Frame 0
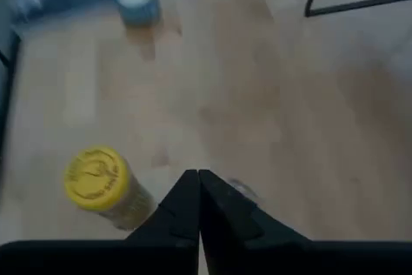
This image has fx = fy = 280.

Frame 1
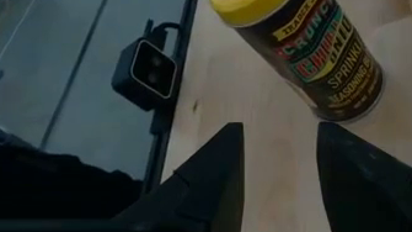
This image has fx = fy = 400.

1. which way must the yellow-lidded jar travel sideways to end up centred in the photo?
Left.
